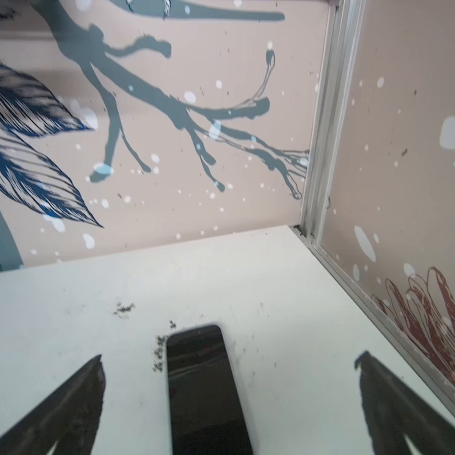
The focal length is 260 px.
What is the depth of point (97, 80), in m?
0.381
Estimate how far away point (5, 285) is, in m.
0.412
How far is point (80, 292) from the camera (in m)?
0.402
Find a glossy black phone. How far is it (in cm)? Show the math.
Pixel: (205, 389)
Opposite edges: (169, 394), (236, 389)
Size in pixels = √((236 − 169)² + (394 − 389)²) = 67 px
Real size ≈ 7.2 cm
Depth = focal length × real size / size in pixels = 260 × 7.2 / 67 = 27.9 cm
